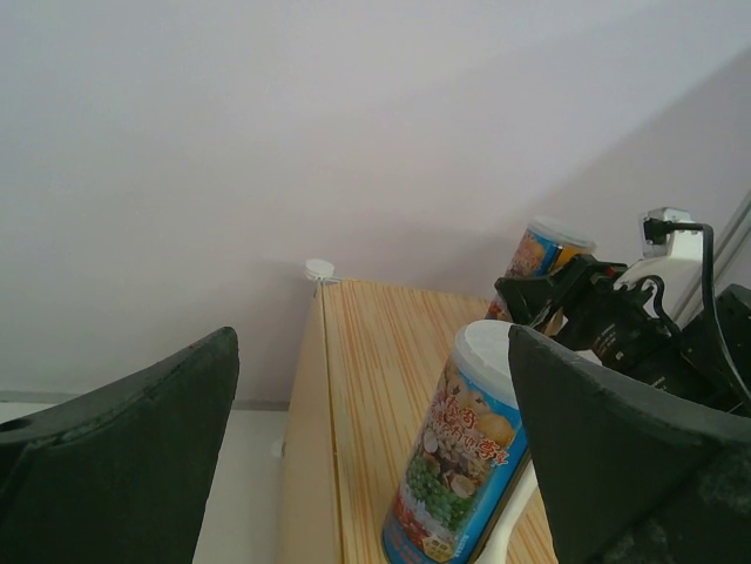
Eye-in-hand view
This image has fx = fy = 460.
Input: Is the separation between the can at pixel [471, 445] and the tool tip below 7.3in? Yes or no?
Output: Yes
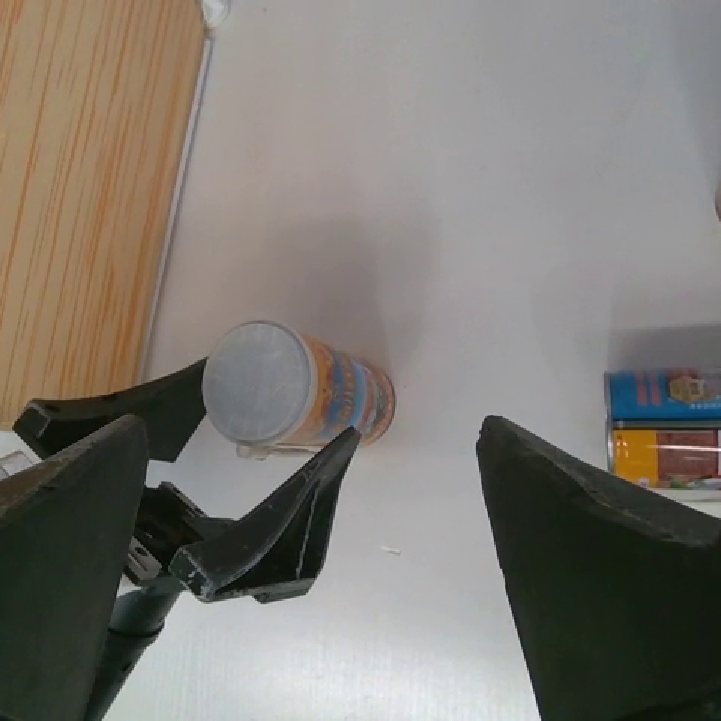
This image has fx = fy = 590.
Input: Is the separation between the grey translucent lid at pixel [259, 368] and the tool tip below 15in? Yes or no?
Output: Yes
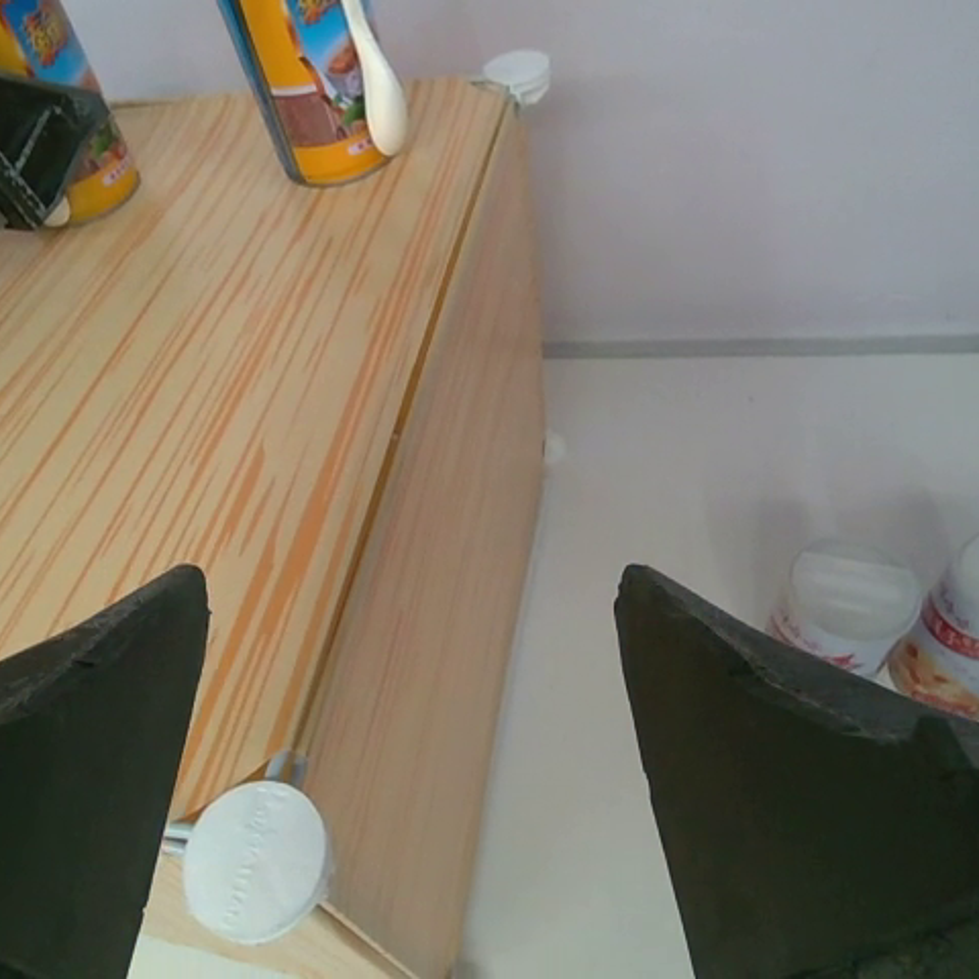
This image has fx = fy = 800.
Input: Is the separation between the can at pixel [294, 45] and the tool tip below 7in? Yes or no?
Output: No
